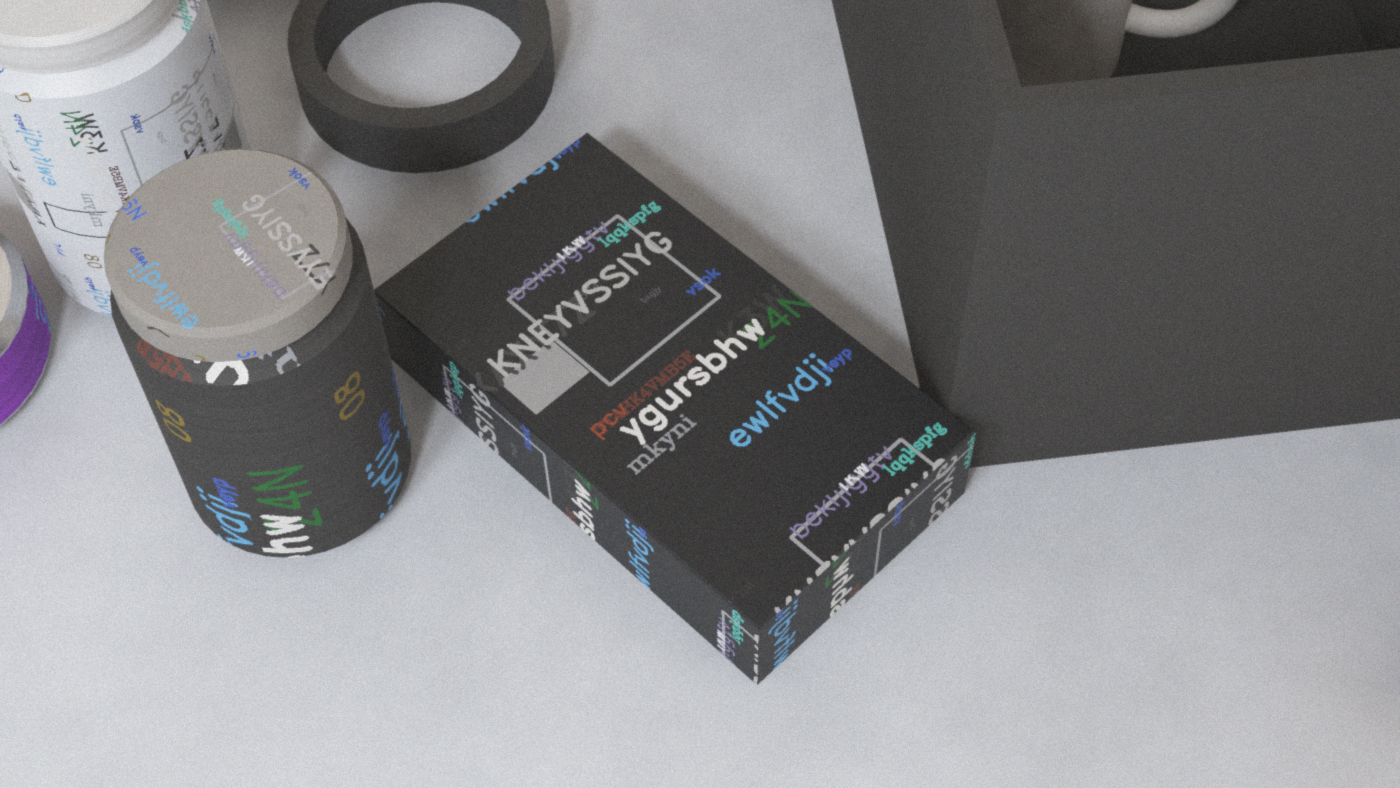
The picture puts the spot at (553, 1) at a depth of 76.1 centimetres.
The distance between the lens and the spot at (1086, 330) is 58.4 centimetres.
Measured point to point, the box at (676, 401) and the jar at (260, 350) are 13.6 centimetres apart.
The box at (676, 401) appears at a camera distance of 61.2 centimetres.
